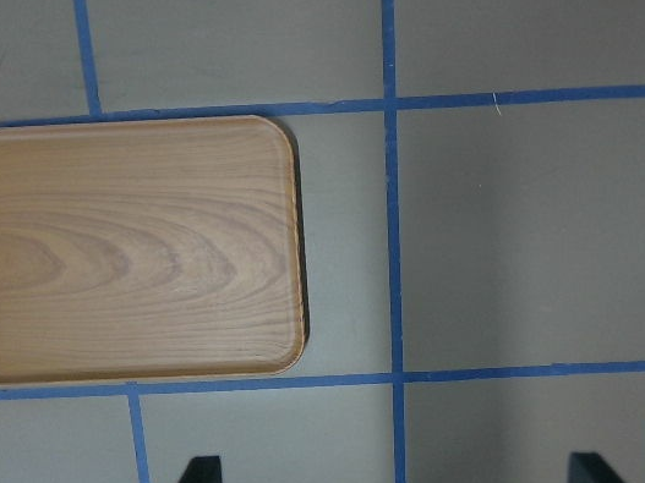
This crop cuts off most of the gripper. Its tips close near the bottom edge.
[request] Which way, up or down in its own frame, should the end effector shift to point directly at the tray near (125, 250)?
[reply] Up.
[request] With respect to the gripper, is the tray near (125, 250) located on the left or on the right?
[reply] Left.
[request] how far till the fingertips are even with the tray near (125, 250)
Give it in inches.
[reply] 13.0 inches.
